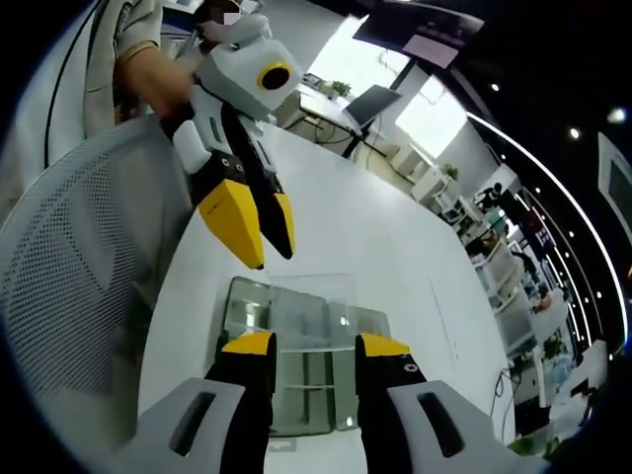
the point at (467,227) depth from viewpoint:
334.2cm.
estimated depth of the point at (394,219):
63.3cm.
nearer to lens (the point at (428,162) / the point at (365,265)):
The point at (365,265).
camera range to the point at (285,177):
46.7cm.
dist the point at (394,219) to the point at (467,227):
385.2cm.
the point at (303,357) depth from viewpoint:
23.0cm.
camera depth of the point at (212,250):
26.3cm.
